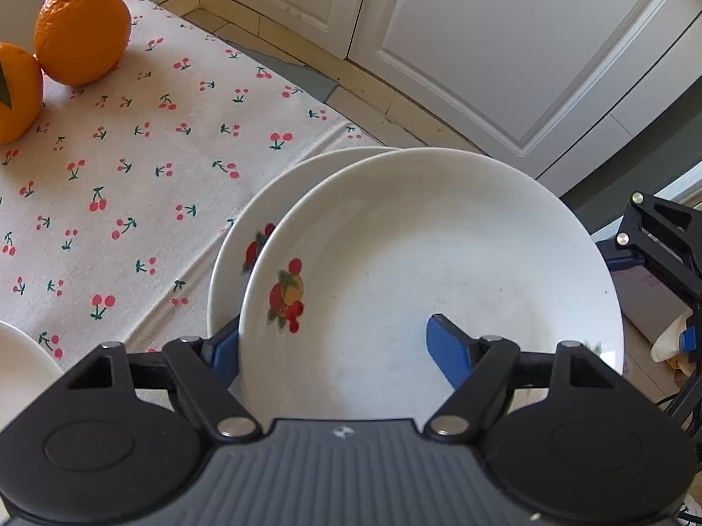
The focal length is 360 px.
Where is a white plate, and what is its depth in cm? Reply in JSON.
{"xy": [408, 235], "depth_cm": 16.4}
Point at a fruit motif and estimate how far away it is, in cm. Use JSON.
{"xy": [286, 306], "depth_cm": 14.0}
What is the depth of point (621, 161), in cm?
62.5
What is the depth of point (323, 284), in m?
0.151
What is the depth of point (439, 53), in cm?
73.2
